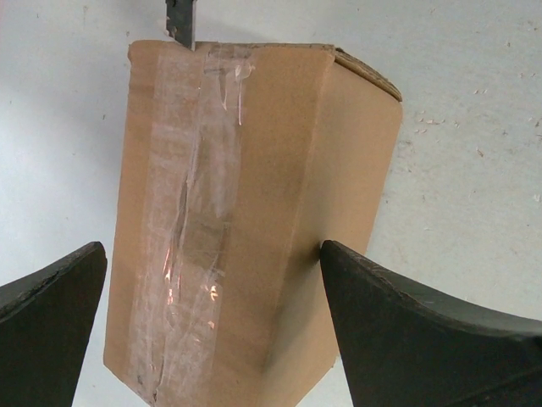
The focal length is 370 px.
**gripper pushed 1 cm where it points... still short of the box seen at <264, 122>?
(A) Yes
(B) No**
A

**How far to the left or right of where the gripper is pointing is the box seen at <264, 122>?**
1.9 cm to the right.

